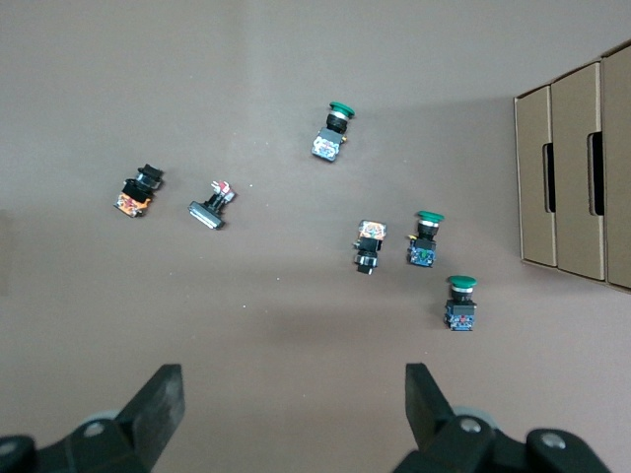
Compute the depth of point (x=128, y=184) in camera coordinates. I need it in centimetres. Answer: 53.9 cm
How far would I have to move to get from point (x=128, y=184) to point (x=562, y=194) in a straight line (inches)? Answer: 22.7 in
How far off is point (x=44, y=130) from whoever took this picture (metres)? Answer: 0.555 m
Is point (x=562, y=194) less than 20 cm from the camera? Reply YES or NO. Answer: NO
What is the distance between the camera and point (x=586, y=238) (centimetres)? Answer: 43.6 cm
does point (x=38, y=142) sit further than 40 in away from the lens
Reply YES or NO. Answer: NO
